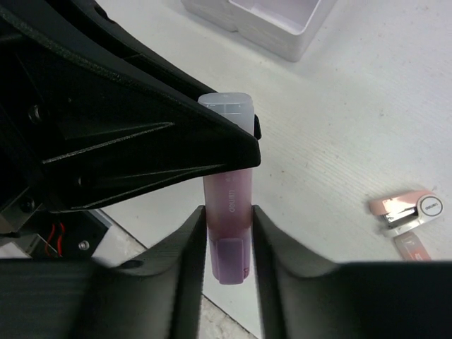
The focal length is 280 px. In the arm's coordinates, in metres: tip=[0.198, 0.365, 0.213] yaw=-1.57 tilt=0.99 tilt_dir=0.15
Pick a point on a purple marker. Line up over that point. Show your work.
Purple marker: at (227, 190)
Going straight down, the gripper lands at: (228, 207)
Offset right in the image ≈ 0.005 m
Offset up in the image ≈ 0.008 m
Image right, in the arm's axes = (cos(yaw), sin(yaw)) = (cos(-1.57), sin(-1.57)) = (0.001, -1.000)
Image up, in the arm's axes = (-sin(yaw), cos(yaw)) = (1.000, 0.001)
Move = offset right × image right + offset up × image up = 0.005 × (0.001, -1.000) + 0.008 × (1.000, 0.001) = (0.008, -0.005) m
New position = tip + move = (0.198, 0.365) + (0.008, -0.005) = (0.206, 0.360) m
Length of the move = √(0.008² + (-0.005)²) = 0.009 m
Lined up already (within 0.02 m)? 0.009 < 0.02, so yes
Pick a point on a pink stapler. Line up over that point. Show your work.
Pink stapler: at (405, 211)
Going straight down, the gripper lands at: (228, 207)
Offset right in the image ≈ 0.154 m
Offset up in the image ≈ -0.009 m
Image right, in the arm's axes = (cos(yaw), sin(yaw)) = (cos(-1.57), sin(-1.57)) = (0.001, -1.000)
Image up, in the arm's axes = (-sin(yaw), cos(yaw)) = (1.000, 0.001)
Move = offset right × image right + offset up × image up = 0.154 × (0.001, -1.000) + (-0.009) × (1.000, 0.001) = (-0.009, -0.154) m
New position = tip + move = (0.198, 0.365) + (-0.009, -0.154) = (0.189, 0.211) m
Length of the move = √((-0.009)² + (-0.154)²) = 0.154 m
Lined up already (within 0.02 m)? 0.154 ≥ 0.02, so no
